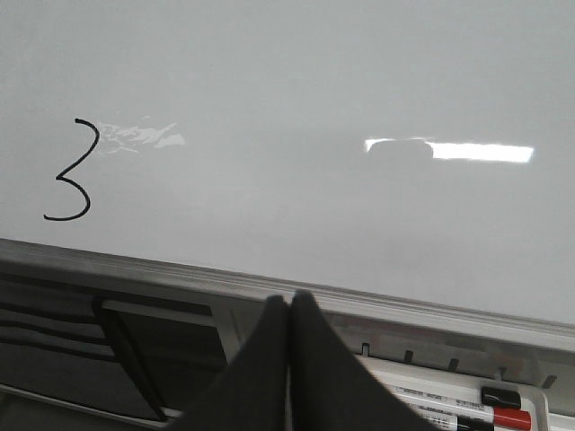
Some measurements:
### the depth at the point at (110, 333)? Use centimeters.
~50.5 cm

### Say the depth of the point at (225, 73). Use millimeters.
~316 mm

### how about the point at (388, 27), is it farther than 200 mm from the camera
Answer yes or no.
yes

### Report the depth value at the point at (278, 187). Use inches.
~12.5 in

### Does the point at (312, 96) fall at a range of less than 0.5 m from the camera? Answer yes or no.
yes

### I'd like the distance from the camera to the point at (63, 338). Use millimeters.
~535 mm

